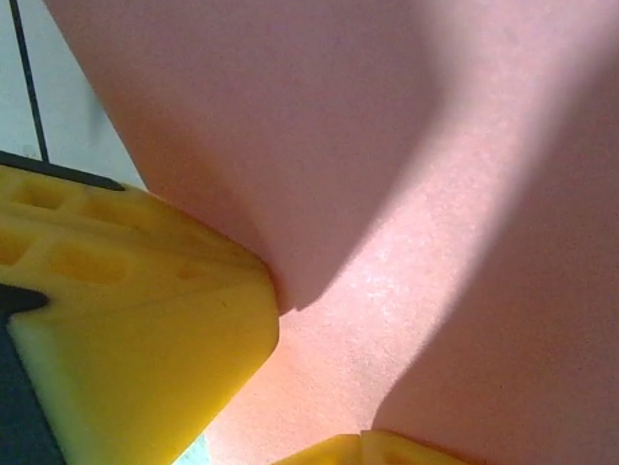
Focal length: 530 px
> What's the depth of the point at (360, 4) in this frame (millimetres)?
About 70 mm from the camera.
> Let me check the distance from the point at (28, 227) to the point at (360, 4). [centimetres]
~5.6 cm
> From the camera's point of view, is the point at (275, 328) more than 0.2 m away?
No
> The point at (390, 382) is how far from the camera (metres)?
0.083 m, roughly.
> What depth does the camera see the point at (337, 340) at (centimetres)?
Looks like 8.8 cm.
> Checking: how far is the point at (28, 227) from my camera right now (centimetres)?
8.0 cm.
